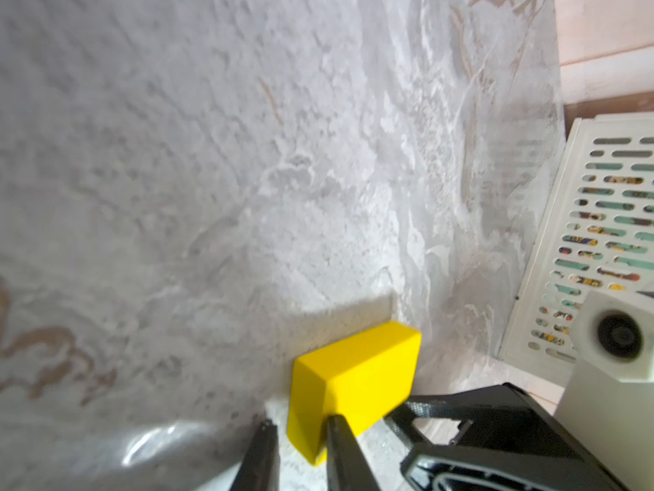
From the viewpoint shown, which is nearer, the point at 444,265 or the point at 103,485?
the point at 103,485

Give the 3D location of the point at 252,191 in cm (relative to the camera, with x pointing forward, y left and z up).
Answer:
(7.2, 1.8, 1.2)

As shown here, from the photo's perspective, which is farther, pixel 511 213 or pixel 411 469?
pixel 511 213

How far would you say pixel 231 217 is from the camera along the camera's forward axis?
0.227 feet

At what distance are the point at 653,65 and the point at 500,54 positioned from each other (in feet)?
0.71

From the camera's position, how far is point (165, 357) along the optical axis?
63 mm

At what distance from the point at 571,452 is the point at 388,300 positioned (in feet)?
0.33

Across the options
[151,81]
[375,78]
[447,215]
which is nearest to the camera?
[151,81]

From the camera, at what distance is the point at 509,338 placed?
0.33m

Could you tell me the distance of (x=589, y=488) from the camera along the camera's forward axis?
0.12m

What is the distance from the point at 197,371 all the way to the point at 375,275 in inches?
2.90

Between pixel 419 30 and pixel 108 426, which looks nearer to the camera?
pixel 108 426

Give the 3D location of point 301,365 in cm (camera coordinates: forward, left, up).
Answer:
(9.3, 0.8, -3.6)

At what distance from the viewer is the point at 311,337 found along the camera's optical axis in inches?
3.91

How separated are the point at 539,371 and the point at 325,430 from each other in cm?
31.0

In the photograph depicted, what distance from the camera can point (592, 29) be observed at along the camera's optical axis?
0.844 ft

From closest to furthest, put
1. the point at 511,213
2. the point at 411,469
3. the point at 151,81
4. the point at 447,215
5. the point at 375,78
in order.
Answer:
the point at 151,81
the point at 375,78
the point at 411,469
the point at 447,215
the point at 511,213

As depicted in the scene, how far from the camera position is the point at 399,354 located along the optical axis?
4.69 inches

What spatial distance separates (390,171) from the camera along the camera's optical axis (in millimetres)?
113

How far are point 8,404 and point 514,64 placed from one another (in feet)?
0.79

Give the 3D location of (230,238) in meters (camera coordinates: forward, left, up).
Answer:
(0.070, 0.023, 0.001)

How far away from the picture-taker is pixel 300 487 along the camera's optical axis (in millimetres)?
112
